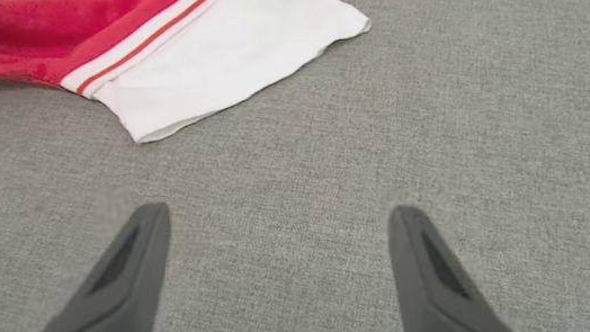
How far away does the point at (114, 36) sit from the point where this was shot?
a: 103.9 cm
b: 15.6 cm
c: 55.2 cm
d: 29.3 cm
d
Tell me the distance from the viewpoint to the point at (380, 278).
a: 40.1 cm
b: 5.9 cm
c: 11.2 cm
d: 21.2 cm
d
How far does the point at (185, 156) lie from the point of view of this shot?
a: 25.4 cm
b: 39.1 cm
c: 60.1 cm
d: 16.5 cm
a
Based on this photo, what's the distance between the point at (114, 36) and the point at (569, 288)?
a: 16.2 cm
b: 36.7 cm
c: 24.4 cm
c
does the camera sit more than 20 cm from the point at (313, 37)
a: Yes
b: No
a
